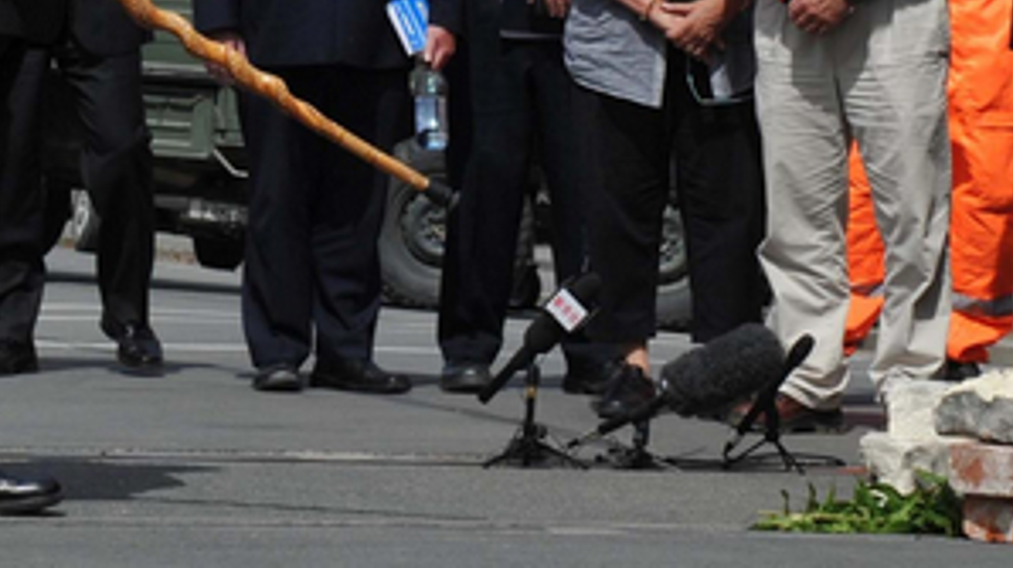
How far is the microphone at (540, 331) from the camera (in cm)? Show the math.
Edges: (478, 401), (598, 280)
True size parallel to the image plane ≈ 41.2 cm
Apparent size = sqrt((598 - 478)^2 + (401 - 280)^2) = 170 px
Focal length ≈ 3290 px
Distance from the camera = focal length * true size / apparent size = 3290 * 41.2 / 170 = 797.3 cm
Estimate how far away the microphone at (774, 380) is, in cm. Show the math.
Edges: (801, 336), (769, 442)
True size parallel to the image plane ≈ 27.3 cm
Apparent size = sqrt((801 - 769)^2 + (442 - 336)^2) = 111 px
Distance from the camera = focal length * true size / apparent size = 3290 * 27.3 / 111 = 809.2 cm
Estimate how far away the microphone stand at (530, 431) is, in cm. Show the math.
Edges: (482, 466), (586, 466)
True size parallel to the image plane ≈ 25.2 cm
Apparent size = 586 - 482 = 104 px
Distance from the camera = focal length * true size / apparent size = 3290 * 25.2 / 104 = 797.2 cm
